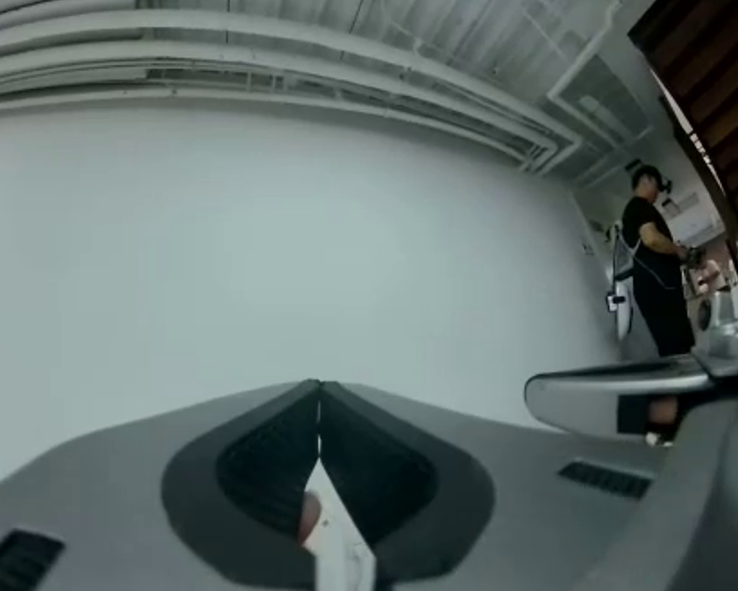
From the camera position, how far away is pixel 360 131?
146.1 centimetres

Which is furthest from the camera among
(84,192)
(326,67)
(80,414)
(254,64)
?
(326,67)

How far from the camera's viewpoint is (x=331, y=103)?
125.5cm

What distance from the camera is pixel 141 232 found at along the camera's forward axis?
804 mm

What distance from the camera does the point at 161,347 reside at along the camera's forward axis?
75.8cm

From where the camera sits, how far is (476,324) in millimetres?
1360

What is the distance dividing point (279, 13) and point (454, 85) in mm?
1102

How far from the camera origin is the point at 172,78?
945 millimetres

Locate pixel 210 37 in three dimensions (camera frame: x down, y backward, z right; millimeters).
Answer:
(-1415, -923, -815)

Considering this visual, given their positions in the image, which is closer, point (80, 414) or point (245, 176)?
point (80, 414)

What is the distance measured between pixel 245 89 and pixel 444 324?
1.569 m

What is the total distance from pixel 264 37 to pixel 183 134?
29.48 inches

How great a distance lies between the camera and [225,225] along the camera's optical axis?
96.4 cm

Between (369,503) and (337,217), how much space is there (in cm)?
120.5

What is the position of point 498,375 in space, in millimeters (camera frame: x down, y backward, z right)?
(397, -1331, 638)

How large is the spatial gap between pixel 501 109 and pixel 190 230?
6.630 ft

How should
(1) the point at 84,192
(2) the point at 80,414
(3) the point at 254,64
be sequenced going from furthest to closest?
(3) the point at 254,64
(1) the point at 84,192
(2) the point at 80,414

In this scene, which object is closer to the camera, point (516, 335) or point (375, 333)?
point (375, 333)

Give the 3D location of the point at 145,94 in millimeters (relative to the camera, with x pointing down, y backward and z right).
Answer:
(-1002, -853, -1102)

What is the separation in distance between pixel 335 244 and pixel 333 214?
159 millimetres

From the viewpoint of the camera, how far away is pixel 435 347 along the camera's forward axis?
1.215m

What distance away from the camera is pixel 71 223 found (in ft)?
2.182

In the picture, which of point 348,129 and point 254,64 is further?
point 348,129
